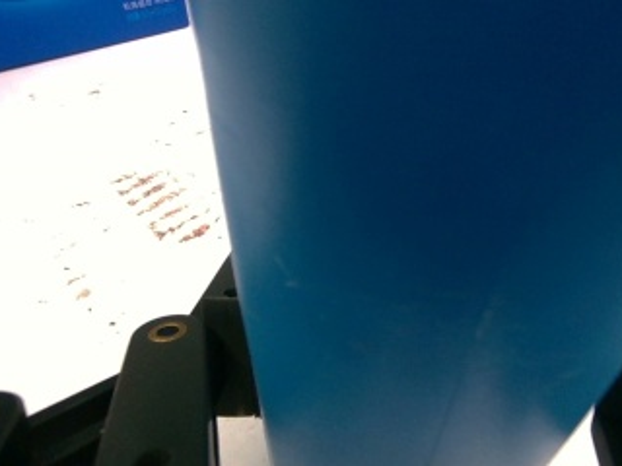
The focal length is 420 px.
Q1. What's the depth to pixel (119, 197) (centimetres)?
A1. I'd say 23.4 centimetres.

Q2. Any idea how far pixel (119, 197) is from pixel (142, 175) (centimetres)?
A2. My estimate is 2.1 centimetres.

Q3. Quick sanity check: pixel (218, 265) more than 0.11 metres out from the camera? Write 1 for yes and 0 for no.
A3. 1

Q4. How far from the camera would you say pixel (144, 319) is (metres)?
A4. Estimated at 0.178 metres.

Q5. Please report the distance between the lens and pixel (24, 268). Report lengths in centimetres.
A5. About 19.9 centimetres from the camera.

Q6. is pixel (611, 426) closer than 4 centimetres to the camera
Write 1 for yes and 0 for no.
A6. 0

